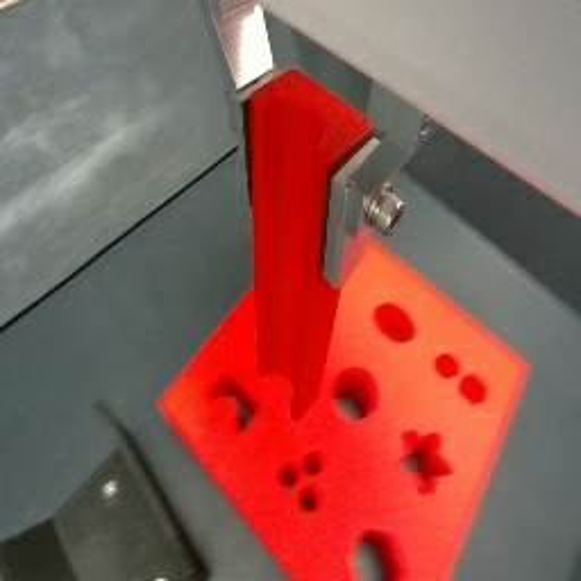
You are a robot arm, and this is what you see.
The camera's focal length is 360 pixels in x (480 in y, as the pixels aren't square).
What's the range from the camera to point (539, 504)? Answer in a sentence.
The distance between the lens and point (539, 504) is 31.1cm.
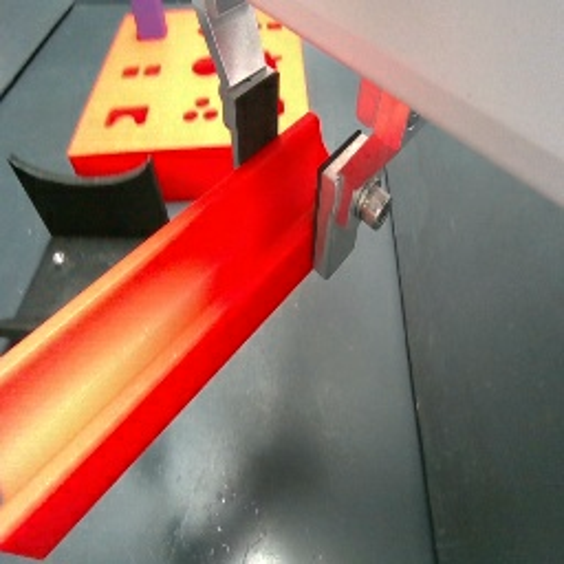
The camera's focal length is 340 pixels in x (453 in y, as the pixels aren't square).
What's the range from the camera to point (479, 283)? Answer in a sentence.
The distance between the lens and point (479, 283) is 23.1cm.
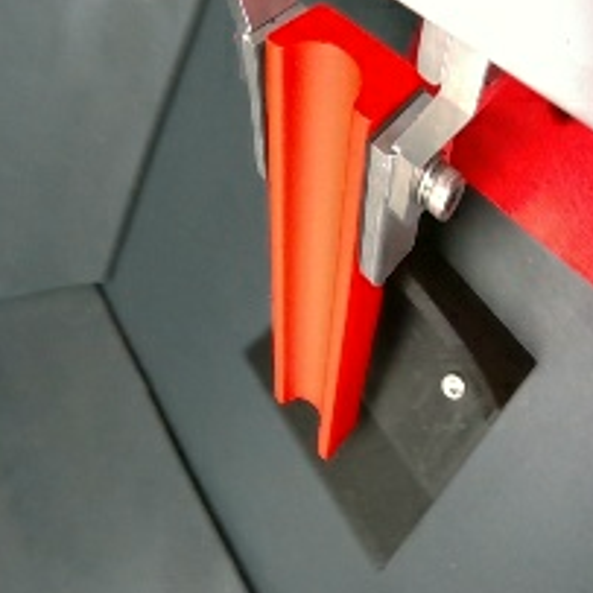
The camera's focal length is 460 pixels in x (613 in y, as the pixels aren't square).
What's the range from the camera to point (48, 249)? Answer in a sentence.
The distance between the lens and point (48, 249) is 41.2cm.
